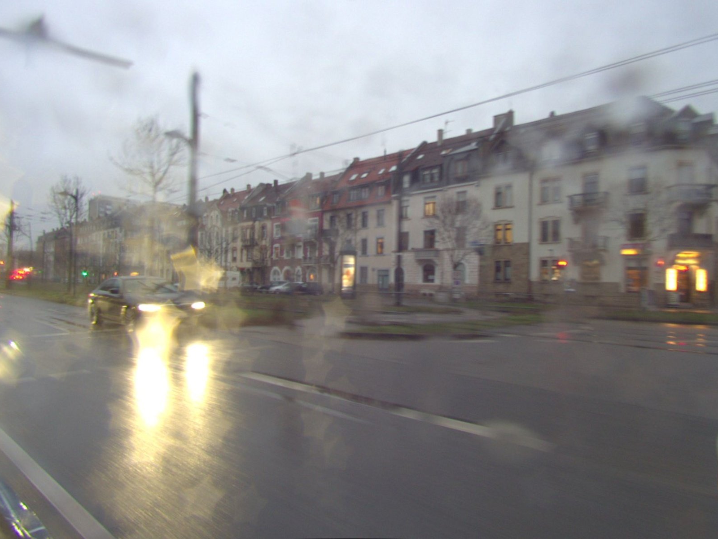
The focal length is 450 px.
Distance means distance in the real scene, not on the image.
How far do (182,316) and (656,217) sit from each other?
34900 millimetres

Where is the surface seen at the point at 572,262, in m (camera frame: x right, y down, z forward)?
(17.73, -0.56, 37.35)

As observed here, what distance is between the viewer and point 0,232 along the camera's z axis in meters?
46.4

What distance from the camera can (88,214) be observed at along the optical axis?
96.6 feet

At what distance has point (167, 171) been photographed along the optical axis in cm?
1962

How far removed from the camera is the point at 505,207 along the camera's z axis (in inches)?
1640

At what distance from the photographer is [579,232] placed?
1469 inches

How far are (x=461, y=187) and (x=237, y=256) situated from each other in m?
43.1

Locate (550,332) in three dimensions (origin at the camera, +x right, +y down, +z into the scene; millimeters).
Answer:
(4843, 1554, 11403)

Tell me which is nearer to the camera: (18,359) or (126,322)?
(18,359)

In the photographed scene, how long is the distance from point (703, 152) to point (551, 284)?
1400 centimetres

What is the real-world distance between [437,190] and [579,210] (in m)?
14.5

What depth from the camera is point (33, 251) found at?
37.9 metres

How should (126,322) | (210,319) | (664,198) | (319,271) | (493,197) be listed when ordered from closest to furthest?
1. (126,322)
2. (210,319)
3. (664,198)
4. (493,197)
5. (319,271)

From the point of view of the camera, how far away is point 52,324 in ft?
42.6

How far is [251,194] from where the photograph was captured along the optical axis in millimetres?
79326

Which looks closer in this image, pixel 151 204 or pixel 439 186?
pixel 151 204

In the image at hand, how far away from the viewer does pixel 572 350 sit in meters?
8.61

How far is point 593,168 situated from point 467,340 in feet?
108

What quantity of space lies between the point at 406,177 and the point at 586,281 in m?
21.9

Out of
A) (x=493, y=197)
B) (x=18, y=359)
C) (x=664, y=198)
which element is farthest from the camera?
(x=493, y=197)

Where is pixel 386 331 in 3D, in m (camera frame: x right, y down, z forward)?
(0.65, 1.41, 10.49)

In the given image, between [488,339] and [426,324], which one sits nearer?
[488,339]
